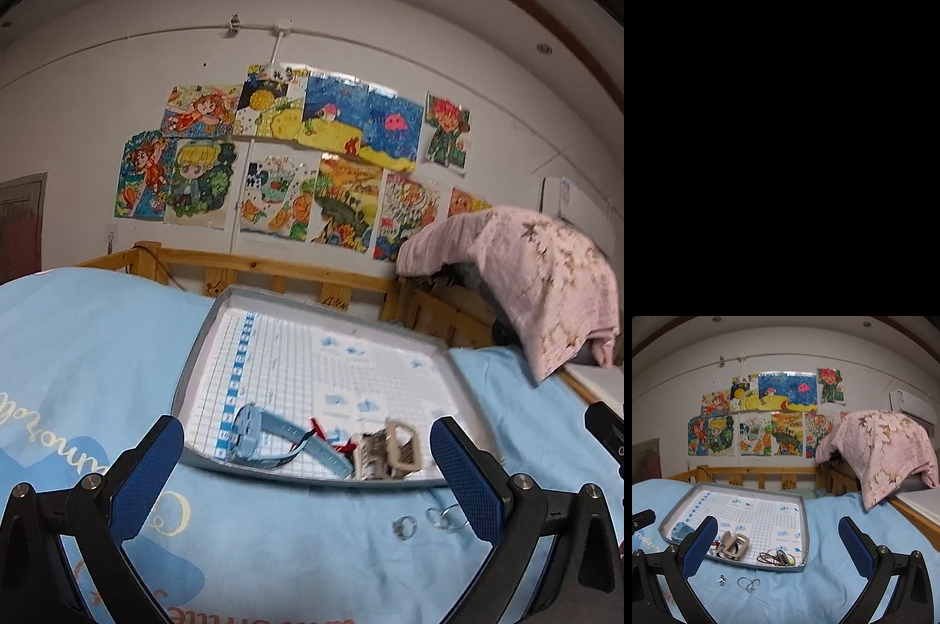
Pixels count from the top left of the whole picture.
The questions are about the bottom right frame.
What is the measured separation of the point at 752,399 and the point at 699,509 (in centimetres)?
104.0

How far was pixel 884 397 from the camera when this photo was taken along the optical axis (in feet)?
3.610

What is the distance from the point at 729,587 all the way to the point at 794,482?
1016 millimetres

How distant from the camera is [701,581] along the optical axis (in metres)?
0.171

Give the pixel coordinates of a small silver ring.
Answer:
[721,579]

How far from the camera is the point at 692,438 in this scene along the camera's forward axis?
1.153 meters

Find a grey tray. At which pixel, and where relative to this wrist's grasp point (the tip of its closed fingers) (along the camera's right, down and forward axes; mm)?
(803, 517), offset (53, 84, 241)

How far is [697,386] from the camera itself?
106.8 cm

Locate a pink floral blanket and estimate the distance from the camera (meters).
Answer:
(880,453), 0.395 meters

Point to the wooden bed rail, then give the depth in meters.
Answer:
(761, 472), 1.158 meters

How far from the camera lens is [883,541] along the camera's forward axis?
229 mm

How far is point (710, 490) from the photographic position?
1.461 feet

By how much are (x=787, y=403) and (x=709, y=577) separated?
3.970 feet

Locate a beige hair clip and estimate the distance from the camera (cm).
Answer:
[734,543], 26.2 cm

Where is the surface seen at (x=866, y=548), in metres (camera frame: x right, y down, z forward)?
(0.046, 0.044, 0.064)

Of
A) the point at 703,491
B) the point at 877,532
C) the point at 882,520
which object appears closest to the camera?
the point at 877,532

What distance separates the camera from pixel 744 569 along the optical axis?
0.226 m

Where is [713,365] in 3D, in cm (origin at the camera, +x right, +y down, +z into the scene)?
(-69.0, -105.9, 103.6)

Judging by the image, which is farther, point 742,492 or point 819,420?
point 819,420

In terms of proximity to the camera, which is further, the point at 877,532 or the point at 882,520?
the point at 882,520

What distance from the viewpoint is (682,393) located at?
1.069 metres

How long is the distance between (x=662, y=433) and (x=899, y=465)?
1.921 metres
